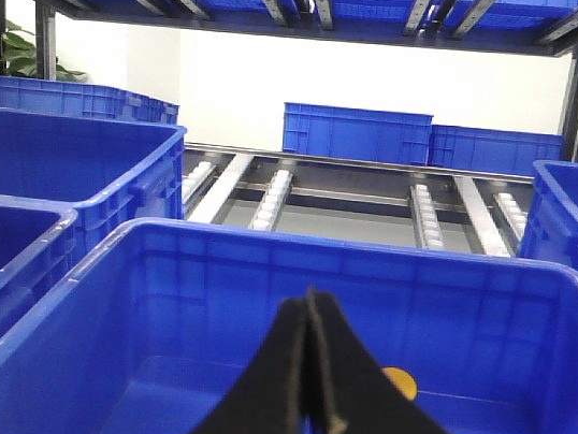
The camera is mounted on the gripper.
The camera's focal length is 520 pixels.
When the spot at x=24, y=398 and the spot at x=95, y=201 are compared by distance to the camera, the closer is the spot at x=24, y=398.
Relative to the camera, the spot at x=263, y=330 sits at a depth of 54 centimeters.
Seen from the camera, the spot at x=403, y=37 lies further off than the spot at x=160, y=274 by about 140 centimeters.
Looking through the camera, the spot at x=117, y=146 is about 83 centimeters away.
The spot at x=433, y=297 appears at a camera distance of 50 centimeters.
